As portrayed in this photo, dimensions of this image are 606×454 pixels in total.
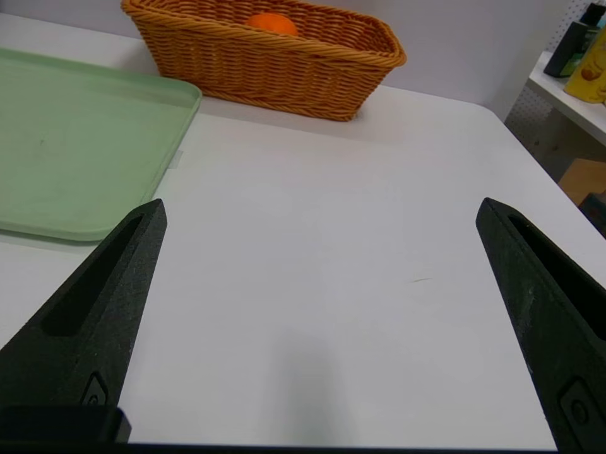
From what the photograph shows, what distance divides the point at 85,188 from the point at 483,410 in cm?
29.5

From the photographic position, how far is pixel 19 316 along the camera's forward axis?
0.206 meters

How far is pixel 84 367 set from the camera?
0.068m

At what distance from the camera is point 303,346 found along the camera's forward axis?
0.751ft

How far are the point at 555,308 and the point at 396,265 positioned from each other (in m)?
0.217

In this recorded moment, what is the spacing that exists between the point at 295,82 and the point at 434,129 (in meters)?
0.190

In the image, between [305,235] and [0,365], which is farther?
[305,235]

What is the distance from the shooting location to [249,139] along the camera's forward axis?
0.404m

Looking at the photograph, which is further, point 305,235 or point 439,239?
point 439,239

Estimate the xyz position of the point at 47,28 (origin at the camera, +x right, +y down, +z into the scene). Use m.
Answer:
(-0.345, -0.269, 0.536)

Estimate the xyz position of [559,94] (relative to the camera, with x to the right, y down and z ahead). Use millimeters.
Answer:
(466, -242, 763)

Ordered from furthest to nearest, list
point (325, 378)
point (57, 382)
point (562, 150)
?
point (562, 150) > point (325, 378) > point (57, 382)

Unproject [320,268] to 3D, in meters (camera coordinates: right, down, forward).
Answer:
(0.011, 0.028, 0.280)

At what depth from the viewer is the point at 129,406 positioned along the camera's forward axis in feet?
0.602

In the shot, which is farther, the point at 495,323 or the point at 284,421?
the point at 495,323

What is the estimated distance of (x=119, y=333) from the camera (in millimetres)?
84

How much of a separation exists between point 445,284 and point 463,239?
0.064 meters

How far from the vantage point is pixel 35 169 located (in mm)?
299

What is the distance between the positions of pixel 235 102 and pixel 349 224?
22.6 centimetres

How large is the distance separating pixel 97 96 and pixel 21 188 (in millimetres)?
164

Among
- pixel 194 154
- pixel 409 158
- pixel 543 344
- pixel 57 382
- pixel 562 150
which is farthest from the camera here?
pixel 562 150

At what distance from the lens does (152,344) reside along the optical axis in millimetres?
210

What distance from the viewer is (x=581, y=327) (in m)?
0.077
